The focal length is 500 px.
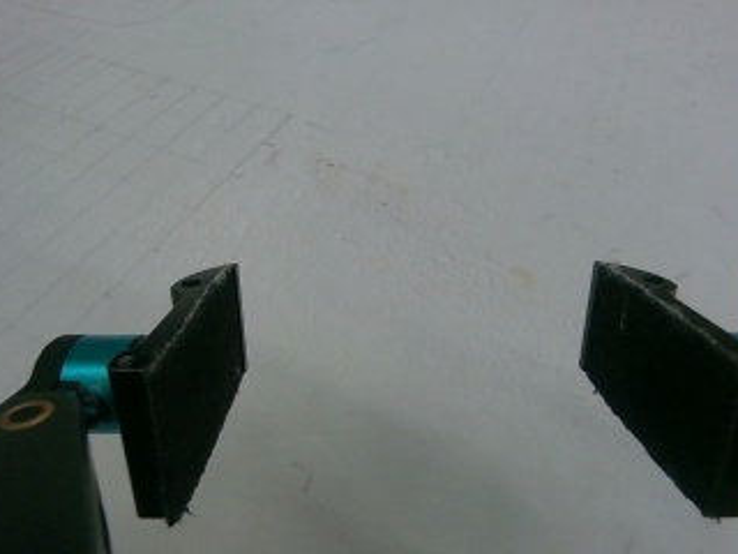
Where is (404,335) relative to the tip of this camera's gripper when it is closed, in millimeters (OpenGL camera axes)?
(4, -12, -48)

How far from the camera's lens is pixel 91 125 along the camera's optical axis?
23.5cm

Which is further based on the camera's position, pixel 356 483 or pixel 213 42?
pixel 213 42

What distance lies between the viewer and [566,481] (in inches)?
5.21

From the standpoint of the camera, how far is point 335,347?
0.16 meters

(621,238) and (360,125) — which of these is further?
(360,125)

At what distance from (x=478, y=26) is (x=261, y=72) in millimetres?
130

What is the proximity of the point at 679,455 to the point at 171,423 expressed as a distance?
7.5cm

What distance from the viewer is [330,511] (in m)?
0.13

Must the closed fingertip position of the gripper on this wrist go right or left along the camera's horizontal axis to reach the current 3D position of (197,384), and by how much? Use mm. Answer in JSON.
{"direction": "left", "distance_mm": 34}

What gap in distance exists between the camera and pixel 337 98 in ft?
0.81

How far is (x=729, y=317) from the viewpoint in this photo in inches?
6.50

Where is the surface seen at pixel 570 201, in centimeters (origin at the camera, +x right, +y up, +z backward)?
(8.0, 3.0, -19.9)

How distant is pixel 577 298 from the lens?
0.557 feet

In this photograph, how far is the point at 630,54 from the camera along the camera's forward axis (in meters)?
0.27

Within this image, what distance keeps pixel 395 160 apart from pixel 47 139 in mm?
162

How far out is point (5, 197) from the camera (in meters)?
0.20

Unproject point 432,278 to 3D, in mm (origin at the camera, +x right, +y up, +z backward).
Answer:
(22, 0, -175)

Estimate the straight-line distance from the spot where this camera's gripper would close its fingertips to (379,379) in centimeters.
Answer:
4.6

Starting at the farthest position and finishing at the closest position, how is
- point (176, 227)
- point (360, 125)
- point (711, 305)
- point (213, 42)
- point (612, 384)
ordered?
point (213, 42), point (360, 125), point (176, 227), point (711, 305), point (612, 384)

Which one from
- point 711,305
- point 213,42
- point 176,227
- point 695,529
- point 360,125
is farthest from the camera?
point 213,42

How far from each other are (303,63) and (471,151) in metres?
0.11

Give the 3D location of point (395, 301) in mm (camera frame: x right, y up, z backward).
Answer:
(9, -8, -169)

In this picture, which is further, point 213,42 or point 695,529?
point 213,42

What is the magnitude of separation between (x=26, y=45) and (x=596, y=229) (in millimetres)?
323

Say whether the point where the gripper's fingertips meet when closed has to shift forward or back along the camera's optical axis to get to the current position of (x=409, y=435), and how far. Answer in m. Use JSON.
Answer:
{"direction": "forward", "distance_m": 0.028}

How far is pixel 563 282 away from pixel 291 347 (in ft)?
0.31
